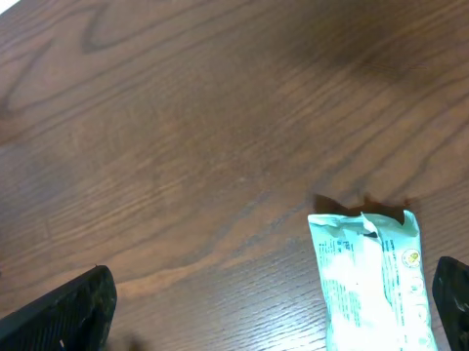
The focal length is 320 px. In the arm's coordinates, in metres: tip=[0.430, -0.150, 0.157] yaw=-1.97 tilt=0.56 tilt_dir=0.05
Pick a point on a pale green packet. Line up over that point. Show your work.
Pale green packet: pixel (368, 248)
Spot straight below the gripper: (318, 234)
Offset right in the picture ≈ 0.036 m
Offset up in the picture ≈ -0.008 m
Picture right, in the arm's axes = (cos(yaw), sin(yaw)) = (cos(-1.97), sin(-1.97)) = (-0.389, -0.921)
Picture up, in the arm's axes = (-sin(yaw), cos(yaw)) = (0.921, -0.389)
Move = offset right × picture right + offset up × picture up = 0.036 × (-0.389, -0.921) + (-0.008) × (0.921, -0.389) = (-0.021, -0.030) m
Goal = tip + move = (0.430, -0.150) + (-0.021, -0.030) = (0.409, -0.180) m
Distance to move = √((-0.021)² + (-0.030)²) = 0.037 m
Lined up before moving (within 0.02 m)? 0.037 ≥ 0.02, so no
